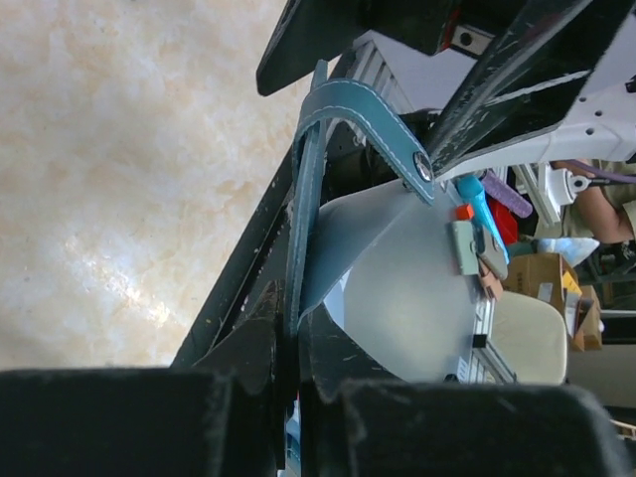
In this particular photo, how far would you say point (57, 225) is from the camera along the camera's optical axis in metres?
0.309

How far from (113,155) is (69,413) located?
36.8 centimetres

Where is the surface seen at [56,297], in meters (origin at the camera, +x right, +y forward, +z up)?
(-0.192, 0.301, -0.043)

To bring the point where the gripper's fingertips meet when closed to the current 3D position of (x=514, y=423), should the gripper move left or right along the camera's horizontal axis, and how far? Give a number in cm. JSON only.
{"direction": "right", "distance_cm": 2.4}

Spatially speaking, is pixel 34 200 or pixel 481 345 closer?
pixel 34 200

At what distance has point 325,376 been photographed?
7.2 centimetres

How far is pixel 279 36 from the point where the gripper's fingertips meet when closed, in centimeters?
10.3

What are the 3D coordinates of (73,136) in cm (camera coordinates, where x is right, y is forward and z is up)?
(-19.6, 32.9, 8.1)

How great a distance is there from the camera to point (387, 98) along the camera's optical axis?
0.754m

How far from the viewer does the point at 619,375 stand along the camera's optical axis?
13.409 ft

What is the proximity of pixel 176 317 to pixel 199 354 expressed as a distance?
4.4 cm

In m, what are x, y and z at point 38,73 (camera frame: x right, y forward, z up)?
(-0.216, 0.316, 0.128)

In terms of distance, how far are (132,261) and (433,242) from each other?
0.574 meters

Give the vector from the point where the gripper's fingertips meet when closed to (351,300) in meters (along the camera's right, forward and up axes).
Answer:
(0.052, 0.422, -0.063)

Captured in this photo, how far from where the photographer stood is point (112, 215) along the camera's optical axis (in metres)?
0.345

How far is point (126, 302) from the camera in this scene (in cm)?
34.2

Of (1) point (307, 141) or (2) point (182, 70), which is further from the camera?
(2) point (182, 70)

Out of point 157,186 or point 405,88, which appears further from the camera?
point 405,88

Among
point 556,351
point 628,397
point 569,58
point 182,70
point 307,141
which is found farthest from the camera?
point 628,397

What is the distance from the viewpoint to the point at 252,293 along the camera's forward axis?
17.60 inches

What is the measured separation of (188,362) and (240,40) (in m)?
0.366

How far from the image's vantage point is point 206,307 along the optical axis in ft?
1.320

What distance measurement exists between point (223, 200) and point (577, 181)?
1.309 meters

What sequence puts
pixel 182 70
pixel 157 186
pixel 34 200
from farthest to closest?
pixel 182 70, pixel 157 186, pixel 34 200

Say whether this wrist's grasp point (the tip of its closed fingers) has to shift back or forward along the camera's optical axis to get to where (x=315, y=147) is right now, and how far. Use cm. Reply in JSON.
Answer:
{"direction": "back", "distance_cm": 4.0}

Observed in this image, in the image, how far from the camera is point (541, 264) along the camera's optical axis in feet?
10.454

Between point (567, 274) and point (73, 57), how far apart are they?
3403 mm
